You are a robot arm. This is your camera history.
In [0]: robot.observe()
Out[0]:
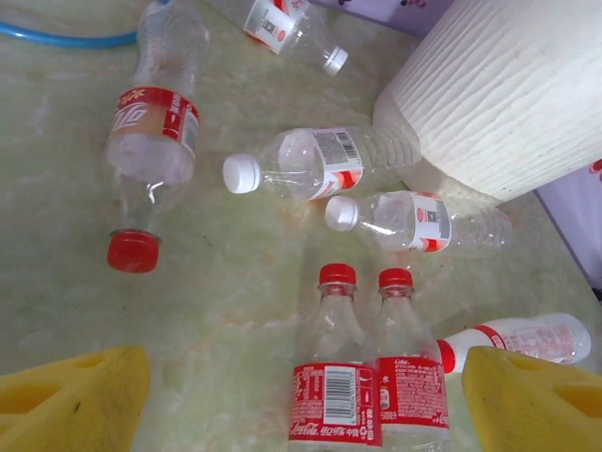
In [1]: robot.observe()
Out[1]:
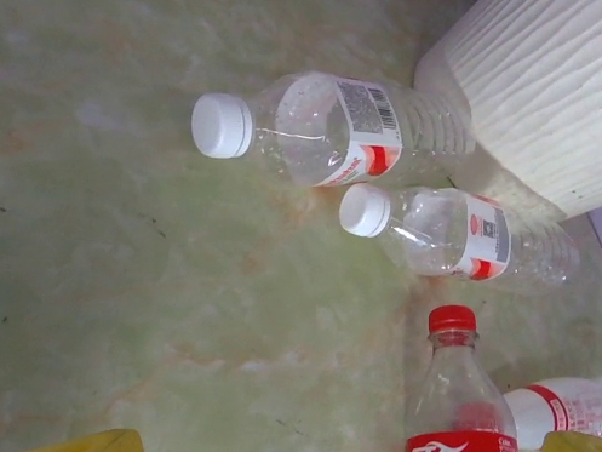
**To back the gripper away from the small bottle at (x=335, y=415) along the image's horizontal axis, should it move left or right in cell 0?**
left

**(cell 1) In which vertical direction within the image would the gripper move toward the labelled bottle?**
up

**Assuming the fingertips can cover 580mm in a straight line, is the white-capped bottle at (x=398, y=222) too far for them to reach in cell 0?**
nope

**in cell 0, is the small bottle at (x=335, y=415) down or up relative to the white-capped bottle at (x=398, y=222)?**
down

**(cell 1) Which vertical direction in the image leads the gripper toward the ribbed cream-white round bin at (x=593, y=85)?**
up

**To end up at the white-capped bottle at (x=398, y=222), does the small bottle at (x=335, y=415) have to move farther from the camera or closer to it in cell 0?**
farther

